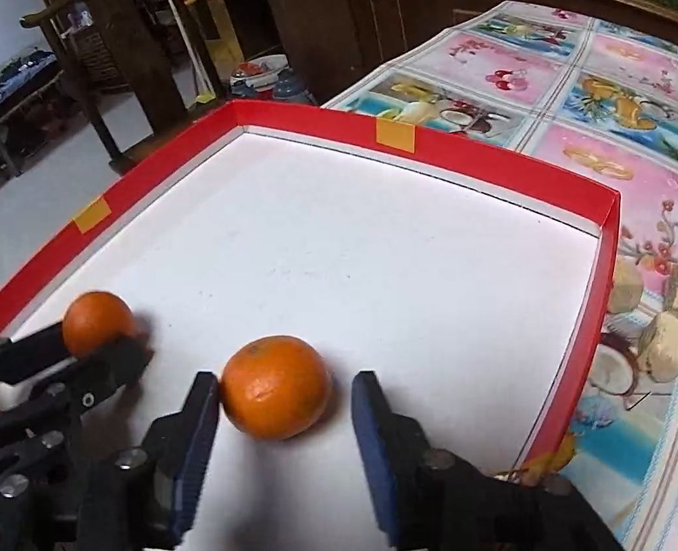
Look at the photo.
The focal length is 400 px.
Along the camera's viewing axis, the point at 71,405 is 4.1 inches out.
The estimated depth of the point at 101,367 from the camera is 5.0 inches.
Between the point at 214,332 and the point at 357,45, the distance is 57.1 inches.
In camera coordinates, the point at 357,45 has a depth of 52.0 inches.
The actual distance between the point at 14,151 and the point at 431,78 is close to 151.7 inches.
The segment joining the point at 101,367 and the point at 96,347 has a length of 0.7 inches.
